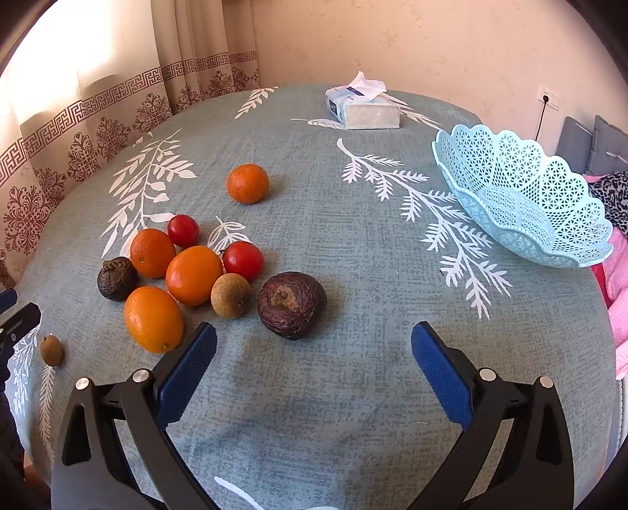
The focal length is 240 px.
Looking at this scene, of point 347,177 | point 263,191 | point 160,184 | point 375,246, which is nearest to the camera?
point 375,246

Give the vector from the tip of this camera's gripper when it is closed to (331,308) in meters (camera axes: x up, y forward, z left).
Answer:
(0.006, 0.016, -0.012)

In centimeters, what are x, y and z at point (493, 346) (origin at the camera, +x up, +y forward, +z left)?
(-5.7, 11.4, -11.7)

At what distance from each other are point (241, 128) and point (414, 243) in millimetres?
341

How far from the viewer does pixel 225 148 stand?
0.31 meters

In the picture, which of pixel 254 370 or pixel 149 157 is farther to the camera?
pixel 149 157

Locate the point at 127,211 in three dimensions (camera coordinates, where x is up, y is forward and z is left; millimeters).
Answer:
(59, 239, 234)

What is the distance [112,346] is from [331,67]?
1.23 metres

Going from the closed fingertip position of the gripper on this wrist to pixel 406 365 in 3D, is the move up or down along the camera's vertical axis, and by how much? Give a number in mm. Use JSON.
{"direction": "down", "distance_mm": 23}

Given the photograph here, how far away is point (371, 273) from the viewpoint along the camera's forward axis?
0.524 feet

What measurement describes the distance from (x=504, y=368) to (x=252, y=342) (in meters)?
0.16

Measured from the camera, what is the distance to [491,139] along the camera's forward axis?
0.692ft

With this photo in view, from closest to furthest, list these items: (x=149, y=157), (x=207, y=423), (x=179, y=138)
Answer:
(x=207, y=423), (x=149, y=157), (x=179, y=138)

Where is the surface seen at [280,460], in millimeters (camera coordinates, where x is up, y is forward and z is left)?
(-97, 85, 14)

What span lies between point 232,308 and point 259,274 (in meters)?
0.04

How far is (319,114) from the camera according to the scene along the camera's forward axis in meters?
0.38

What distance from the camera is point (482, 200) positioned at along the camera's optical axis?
0.20m

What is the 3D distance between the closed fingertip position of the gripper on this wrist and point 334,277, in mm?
42

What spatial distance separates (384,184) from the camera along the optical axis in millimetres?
227

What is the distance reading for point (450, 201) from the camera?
210mm

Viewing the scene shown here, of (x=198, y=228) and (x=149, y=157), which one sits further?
(x=149, y=157)

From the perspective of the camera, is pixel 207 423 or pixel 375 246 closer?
pixel 207 423

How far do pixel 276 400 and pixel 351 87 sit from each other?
1.484 ft

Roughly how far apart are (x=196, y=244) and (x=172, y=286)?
0.06m

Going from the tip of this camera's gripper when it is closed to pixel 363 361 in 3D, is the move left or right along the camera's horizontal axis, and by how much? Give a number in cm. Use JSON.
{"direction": "right", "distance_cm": 2.7}

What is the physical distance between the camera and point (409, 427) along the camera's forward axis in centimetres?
9.1

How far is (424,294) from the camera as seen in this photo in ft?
0.48
